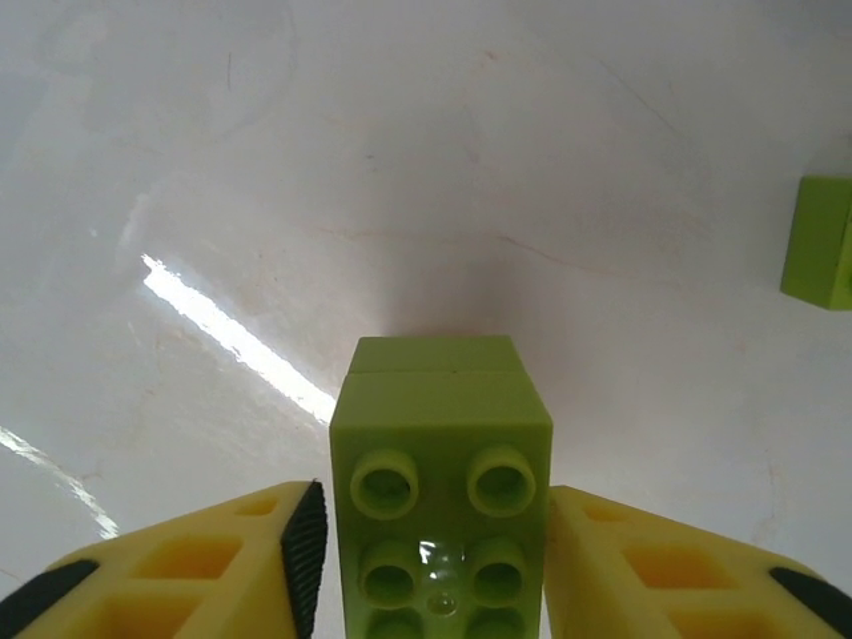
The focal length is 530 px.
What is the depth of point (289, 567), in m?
0.074
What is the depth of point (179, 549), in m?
0.070
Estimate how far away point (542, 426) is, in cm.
7.5
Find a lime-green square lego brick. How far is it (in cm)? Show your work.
Location: (483, 353)
Edges: (353, 355), (516, 352)
Apparent size = √((516 − 353)² + (355 − 352)²) = 163 px
Physical size ≈ 3.2 cm
Depth = focal length × physical size ÷ apparent size = 530 × 3.2 ÷ 163 = 10.4 cm
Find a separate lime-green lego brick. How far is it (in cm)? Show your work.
Location: (818, 269)
Edges: (816, 176), (816, 304)
Apparent size = 304 − 176 = 128 px
Physical size ≈ 3.2 cm
Depth = focal length × physical size ÷ apparent size = 530 × 3.2 ÷ 128 = 13.2 cm
